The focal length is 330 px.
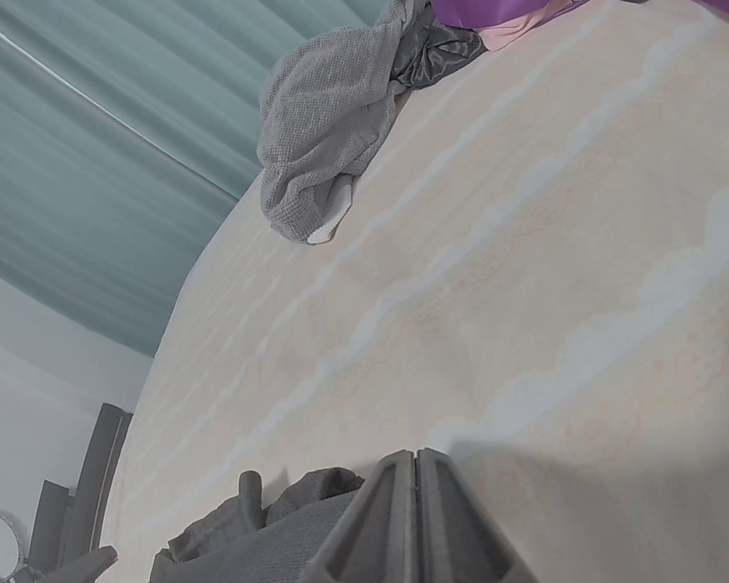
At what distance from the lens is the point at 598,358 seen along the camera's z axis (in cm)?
7.6

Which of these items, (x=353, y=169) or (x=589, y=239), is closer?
(x=589, y=239)

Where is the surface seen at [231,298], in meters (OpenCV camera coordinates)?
(-0.186, 0.010, 0.453)

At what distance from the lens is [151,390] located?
76.9 centimetres

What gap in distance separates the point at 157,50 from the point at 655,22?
1606 mm

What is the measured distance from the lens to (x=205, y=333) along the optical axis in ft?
1.598

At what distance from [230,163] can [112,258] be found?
3.149 ft

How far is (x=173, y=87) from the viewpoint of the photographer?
1.171m

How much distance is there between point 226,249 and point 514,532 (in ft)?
2.571

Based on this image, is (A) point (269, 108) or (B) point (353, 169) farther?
(A) point (269, 108)

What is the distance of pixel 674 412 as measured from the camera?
0.055 meters

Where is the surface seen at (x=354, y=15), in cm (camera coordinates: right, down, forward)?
(-6.9, -106.1, 106.1)

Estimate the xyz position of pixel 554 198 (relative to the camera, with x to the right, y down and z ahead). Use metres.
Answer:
(0.072, -0.036, 0.112)

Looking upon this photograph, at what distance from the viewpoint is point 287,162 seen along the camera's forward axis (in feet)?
0.889

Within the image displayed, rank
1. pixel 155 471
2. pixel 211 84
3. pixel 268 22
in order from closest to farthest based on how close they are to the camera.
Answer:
pixel 155 471 < pixel 268 22 < pixel 211 84

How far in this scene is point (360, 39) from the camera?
0.280 meters

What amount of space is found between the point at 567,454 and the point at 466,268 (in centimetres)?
8.1

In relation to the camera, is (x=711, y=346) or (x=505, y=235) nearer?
(x=711, y=346)

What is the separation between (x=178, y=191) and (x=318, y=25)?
0.977 metres

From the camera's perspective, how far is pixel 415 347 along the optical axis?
134mm

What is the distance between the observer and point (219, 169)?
1.441 meters

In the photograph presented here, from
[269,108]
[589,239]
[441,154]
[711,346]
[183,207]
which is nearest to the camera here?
[711,346]

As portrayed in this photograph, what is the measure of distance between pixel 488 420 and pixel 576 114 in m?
0.136
